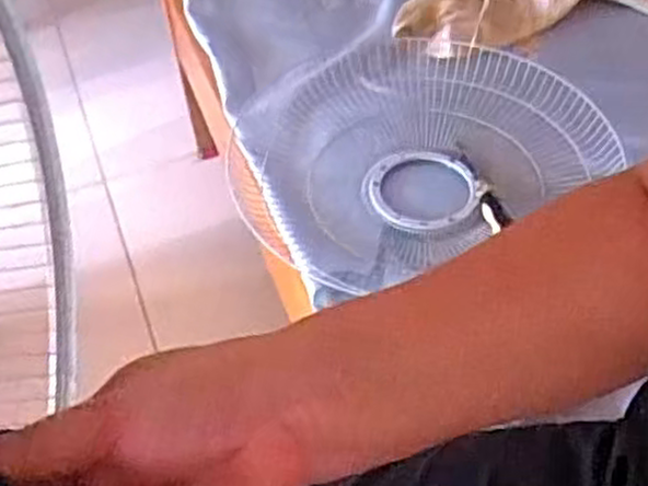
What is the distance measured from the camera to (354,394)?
308mm

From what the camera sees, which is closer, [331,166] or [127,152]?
[331,166]

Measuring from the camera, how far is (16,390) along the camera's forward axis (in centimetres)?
94.5

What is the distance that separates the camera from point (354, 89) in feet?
3.371

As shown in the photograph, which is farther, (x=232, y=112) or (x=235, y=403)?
(x=232, y=112)

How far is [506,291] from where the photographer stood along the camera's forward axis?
339 millimetres

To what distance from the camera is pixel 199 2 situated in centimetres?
121.2

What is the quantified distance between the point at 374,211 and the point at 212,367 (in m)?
0.631

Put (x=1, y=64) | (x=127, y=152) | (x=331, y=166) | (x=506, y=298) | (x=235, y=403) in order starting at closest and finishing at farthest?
(x=235, y=403), (x=506, y=298), (x=1, y=64), (x=331, y=166), (x=127, y=152)

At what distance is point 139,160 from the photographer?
4.992 ft

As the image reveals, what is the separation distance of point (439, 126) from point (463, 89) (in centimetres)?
6.5

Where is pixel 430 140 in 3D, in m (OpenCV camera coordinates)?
(0.129, -0.123, 0.981)

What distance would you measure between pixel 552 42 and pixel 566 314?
32.87 inches

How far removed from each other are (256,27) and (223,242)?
0.352 m

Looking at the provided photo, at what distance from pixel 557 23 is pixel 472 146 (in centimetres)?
28.2

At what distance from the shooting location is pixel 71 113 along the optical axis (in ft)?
5.605

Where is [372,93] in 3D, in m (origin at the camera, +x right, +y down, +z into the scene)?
(0.061, -0.188, 1.024)

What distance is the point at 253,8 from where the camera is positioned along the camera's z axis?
119.5 cm

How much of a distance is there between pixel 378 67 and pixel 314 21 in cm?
17.2

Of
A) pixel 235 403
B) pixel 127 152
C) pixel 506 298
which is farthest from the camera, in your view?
pixel 127 152

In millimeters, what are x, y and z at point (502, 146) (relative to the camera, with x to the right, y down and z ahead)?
(213, -115, 960)

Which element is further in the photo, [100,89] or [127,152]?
[100,89]

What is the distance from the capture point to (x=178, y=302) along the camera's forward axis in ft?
4.224
